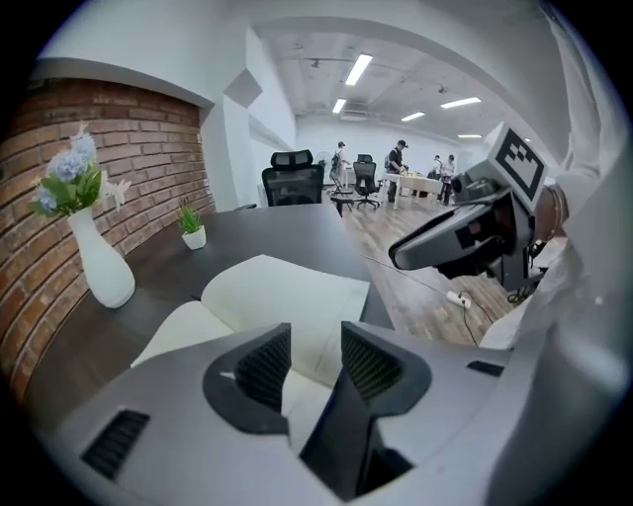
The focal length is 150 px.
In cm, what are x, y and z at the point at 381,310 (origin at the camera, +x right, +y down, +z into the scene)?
(8.6, 7.9, 18.6)

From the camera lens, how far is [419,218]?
8.682ft

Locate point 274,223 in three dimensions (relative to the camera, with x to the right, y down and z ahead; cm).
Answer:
(-13.9, -9.4, 46.5)

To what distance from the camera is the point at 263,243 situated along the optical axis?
35.4 centimetres

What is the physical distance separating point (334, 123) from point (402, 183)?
3408 mm

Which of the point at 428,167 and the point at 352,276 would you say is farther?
the point at 428,167

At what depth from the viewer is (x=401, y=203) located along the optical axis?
3682 mm

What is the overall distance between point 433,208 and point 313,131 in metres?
4.477

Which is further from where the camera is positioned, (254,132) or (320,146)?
(320,146)

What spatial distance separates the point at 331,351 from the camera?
12.8 centimetres

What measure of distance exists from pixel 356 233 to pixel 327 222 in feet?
5.785

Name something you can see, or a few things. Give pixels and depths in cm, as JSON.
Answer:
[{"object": "small potted plant", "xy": [195, 234], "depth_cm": 32.7}, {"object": "book", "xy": [288, 294], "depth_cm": 19.9}]

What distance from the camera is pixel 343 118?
404.9 centimetres

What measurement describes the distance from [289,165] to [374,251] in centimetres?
130.5

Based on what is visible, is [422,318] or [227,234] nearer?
[227,234]

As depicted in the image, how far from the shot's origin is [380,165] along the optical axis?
4571mm

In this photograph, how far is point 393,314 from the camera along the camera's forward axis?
0.988 m

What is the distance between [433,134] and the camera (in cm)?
397.0
